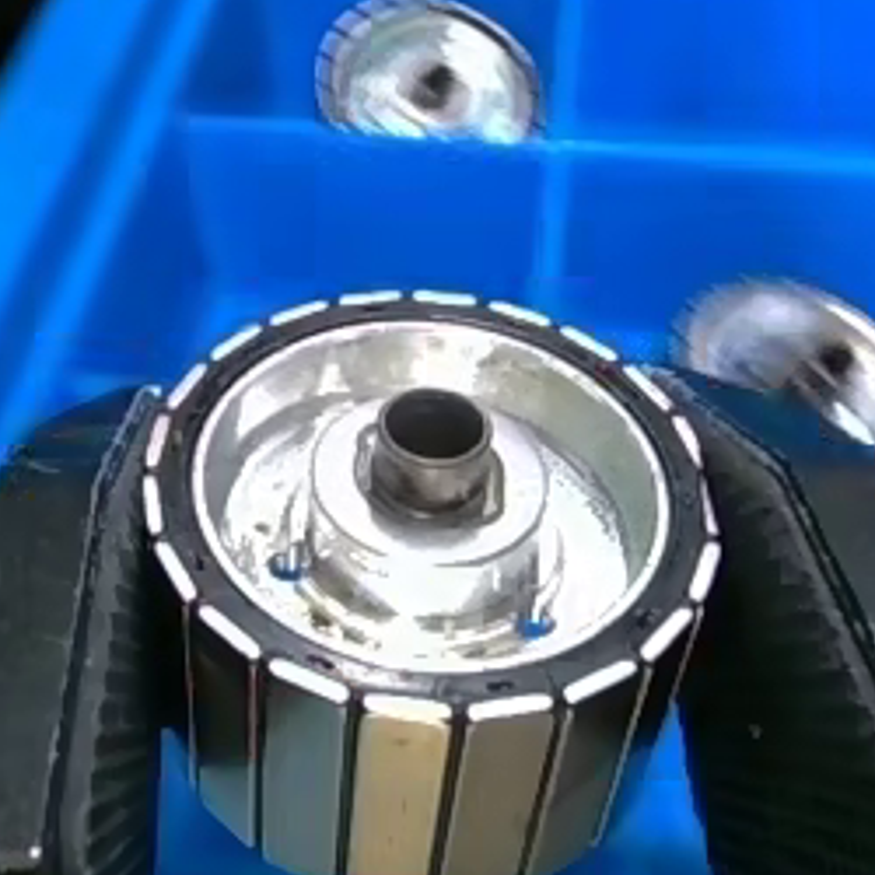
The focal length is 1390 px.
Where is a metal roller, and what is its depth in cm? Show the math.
Pixel: (435, 537)
Endpoints: (173, 596), (705, 596)
Span in the image = 705 - 173 = 532 px
Physical span: about 3.0 cm
Distance = focal length * physical span / span in the image = 1390 * 3.0 / 532 = 7.8 cm
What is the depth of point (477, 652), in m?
0.076
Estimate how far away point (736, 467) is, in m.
0.082
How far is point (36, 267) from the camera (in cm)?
15.6
